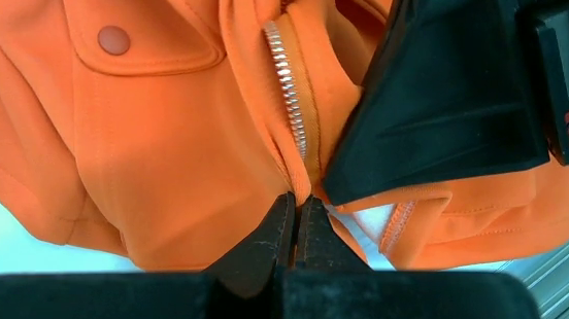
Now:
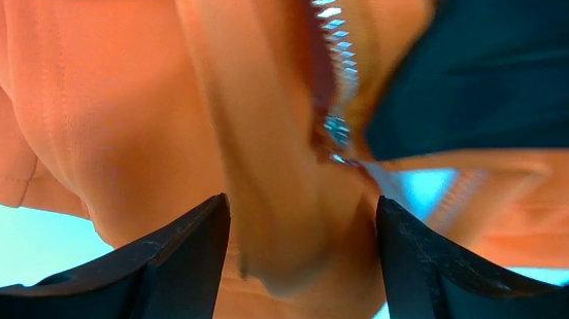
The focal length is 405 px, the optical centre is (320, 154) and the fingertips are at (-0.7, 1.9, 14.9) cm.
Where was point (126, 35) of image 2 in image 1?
[157, 102]
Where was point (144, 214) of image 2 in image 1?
[167, 241]
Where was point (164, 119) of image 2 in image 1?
[181, 165]
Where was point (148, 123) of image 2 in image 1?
[170, 168]
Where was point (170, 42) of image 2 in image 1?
[189, 107]
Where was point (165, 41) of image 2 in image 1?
[185, 106]
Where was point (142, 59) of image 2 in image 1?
[168, 119]
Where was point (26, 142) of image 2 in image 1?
[78, 187]
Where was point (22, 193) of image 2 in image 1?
[70, 232]
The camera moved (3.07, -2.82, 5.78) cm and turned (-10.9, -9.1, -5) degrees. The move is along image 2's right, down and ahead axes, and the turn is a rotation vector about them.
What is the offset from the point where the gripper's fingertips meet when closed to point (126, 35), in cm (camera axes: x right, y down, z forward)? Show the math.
Same point in image 1: (157, 102)
Lens distortion: small
With the camera's turn undone = (157, 102) rotated by (10.9, 9.1, 5) degrees = (231, 14)
Disparity in x = 231 - 126 = 105 px
Pixels from centre = 231 - 320 = -89 px
Depth = (focal length × move right - pixels from centre × move ahead) / disparity = (405 × 3.07 - (-89) × 5.78) / 105 = (1243.35 - (-514.42)) / 105 = 1757.77 / 105 = 16.7 cm
Right of the camera = (x - centre x) × depth / focal length = (126 - 320) × 16.7 / 405 = -8.0 cm
Down from the camera = (y - centre y) × depth / focal length = (35 - 154) × 16.7 / 405 = -4.9 cm
Offset = (right, down, depth) - fingertips = (-8.0, -4.9, 16.7) - (-0.7, 1.9, 14.9) = (-7.3, -6.8, 1.8) cm
Would closing now pinch that exact spot? no
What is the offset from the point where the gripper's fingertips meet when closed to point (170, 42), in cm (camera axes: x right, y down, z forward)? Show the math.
Same point in image 1: (189, 107)
Lens distortion: small
With the camera's turn undone = (189, 107) rotated by (10.9, 9.1, 5) degrees = (261, 21)
Disparity in x = 261 - 170 = 91 px
Pixels from centre = 261 - 320 = -59 px
Depth = (focal length × move right - pixels from centre × move ahead) / disparity = (405 × 3.07 - (-59) × 5.78) / 91 = (1243.35 - (-341.02)) / 91 = 1584.37 / 91 = 17.4 cm
Right of the camera = (x - centre x) × depth / focal length = (170 - 320) × 17.4 / 405 = -6.4 cm
Down from the camera = (y - centre y) × depth / focal length = (42 - 154) × 17.4 / 405 = -4.8 cm
Offset = (right, down, depth) - fingertips = (-6.4, -4.8, 17.4) - (-0.7, 1.9, 14.9) = (-5.7, -6.7, 2.5) cm
Would closing now pinch that exact spot? no
